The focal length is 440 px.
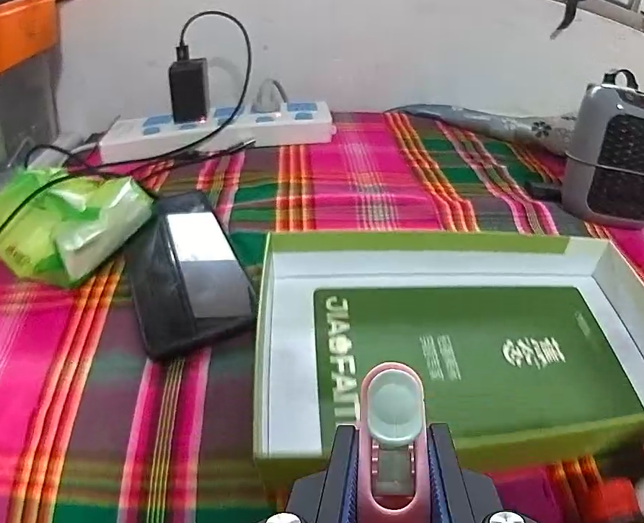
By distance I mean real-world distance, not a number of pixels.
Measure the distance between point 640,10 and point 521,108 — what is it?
29.4cm

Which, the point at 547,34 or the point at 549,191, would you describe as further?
the point at 547,34

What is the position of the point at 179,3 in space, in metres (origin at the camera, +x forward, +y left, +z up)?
(0.476, 0.188, 0.328)

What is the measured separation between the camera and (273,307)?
26.2cm

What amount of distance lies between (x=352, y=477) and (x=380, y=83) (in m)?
0.542

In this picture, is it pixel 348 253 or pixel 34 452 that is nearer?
pixel 34 452

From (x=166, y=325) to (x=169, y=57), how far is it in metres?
0.424

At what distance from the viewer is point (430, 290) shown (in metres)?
0.274

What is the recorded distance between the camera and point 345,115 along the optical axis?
1.765 ft

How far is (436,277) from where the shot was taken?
0.284 metres

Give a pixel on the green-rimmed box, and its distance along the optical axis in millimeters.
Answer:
[461,248], 274 millimeters

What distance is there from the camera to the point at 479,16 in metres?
0.488

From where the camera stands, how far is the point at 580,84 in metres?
0.529

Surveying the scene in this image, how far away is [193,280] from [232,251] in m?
0.036

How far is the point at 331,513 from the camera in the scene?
0.246 feet

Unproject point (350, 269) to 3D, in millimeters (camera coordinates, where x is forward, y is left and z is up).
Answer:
(280, -18, -5)

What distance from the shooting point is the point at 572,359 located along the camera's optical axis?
0.748 feet

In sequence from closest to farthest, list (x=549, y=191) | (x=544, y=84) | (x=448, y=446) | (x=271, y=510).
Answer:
1. (x=448, y=446)
2. (x=271, y=510)
3. (x=549, y=191)
4. (x=544, y=84)
